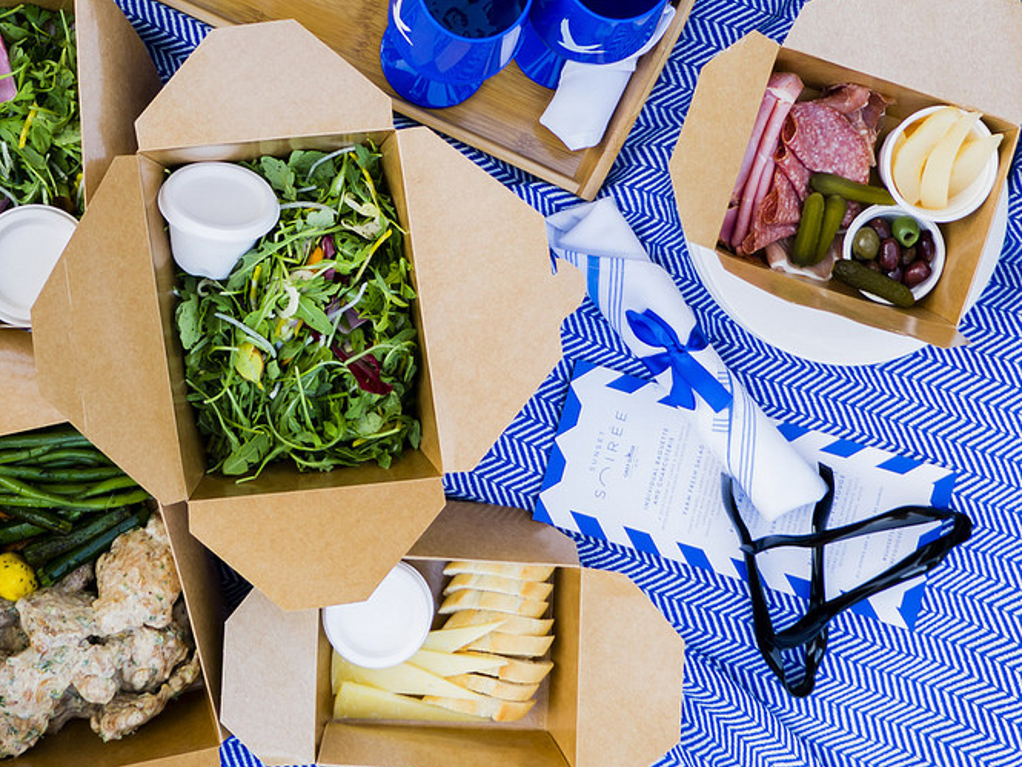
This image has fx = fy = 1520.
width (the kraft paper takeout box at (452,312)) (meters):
0.283
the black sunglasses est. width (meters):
0.146
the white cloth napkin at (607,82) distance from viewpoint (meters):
0.896
